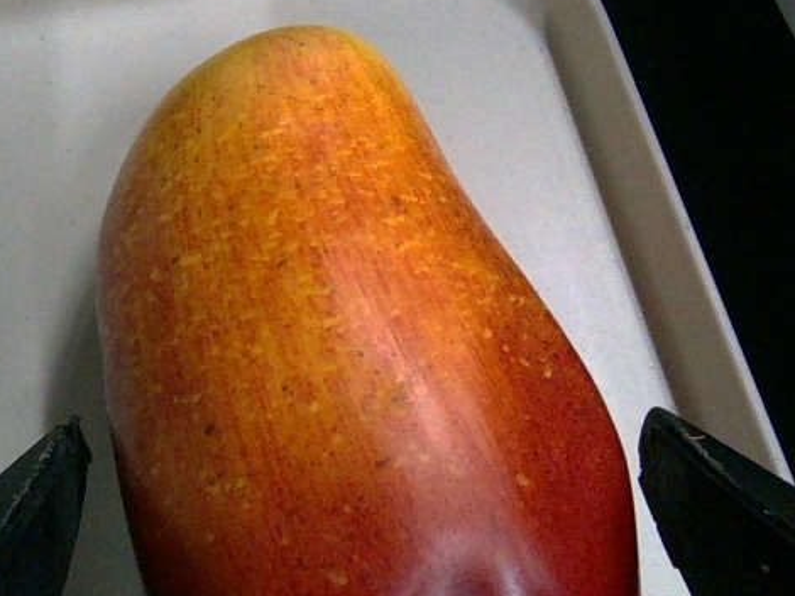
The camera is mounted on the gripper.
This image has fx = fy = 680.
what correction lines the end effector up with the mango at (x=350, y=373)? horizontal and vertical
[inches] 0.1 inches to the left and 1.1 inches up
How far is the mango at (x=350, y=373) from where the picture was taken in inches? 2.8 inches
